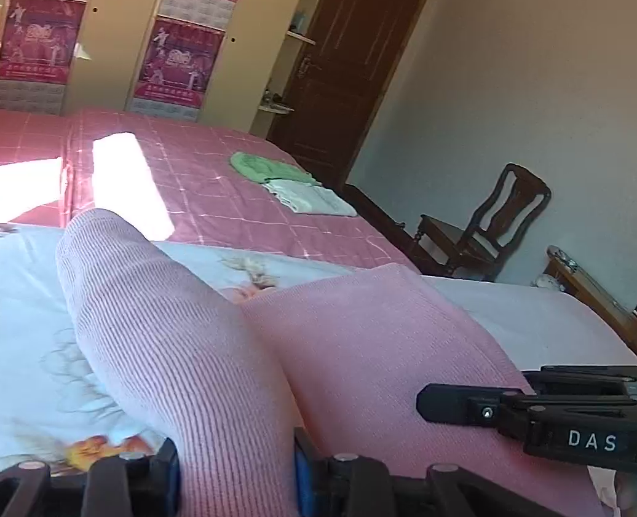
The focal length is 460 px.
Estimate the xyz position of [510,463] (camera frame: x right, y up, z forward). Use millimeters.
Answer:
(92, -89, 183)

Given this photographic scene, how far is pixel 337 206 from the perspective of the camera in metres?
1.61

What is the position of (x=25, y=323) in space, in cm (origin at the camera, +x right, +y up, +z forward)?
(-21.4, -4.2, 28.6)

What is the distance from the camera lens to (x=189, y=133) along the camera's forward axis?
5.912 feet

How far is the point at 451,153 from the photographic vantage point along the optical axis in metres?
3.10

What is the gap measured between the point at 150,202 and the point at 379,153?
2.85 metres

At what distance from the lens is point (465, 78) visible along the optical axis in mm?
2998

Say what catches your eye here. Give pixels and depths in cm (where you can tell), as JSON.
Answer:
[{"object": "wooden chair", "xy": [480, 231], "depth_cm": 279.1}, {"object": "pink ribbed knit garment", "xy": [191, 378]}, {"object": "dark door", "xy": [345, 47], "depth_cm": 313.9}]

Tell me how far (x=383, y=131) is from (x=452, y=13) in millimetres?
1157

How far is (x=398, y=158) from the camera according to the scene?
11.535 feet

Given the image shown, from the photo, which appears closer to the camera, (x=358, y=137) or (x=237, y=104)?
(x=237, y=104)

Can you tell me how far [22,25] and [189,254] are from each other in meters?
2.12

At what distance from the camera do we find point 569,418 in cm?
17.0

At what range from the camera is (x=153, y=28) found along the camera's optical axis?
6.789ft

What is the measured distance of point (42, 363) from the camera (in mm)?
263

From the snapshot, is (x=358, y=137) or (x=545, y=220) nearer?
(x=545, y=220)

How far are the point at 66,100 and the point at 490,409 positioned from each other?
2.45m

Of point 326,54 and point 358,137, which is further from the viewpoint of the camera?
point 358,137
